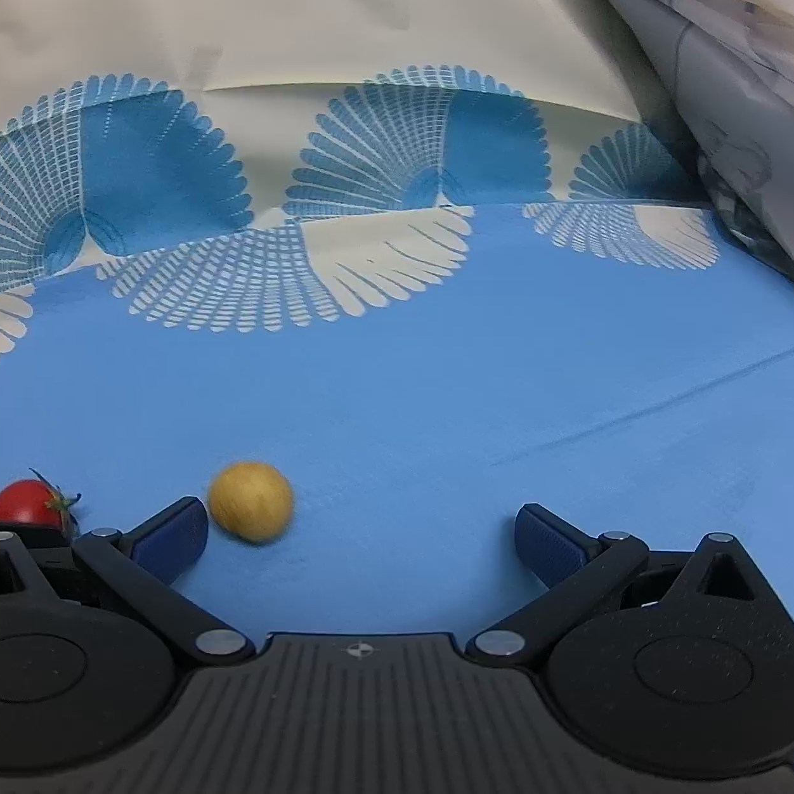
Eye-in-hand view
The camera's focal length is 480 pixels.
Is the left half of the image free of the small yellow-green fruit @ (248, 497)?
No.
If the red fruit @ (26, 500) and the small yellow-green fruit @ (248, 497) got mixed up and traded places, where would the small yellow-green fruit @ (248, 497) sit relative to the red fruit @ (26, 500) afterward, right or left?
Left.
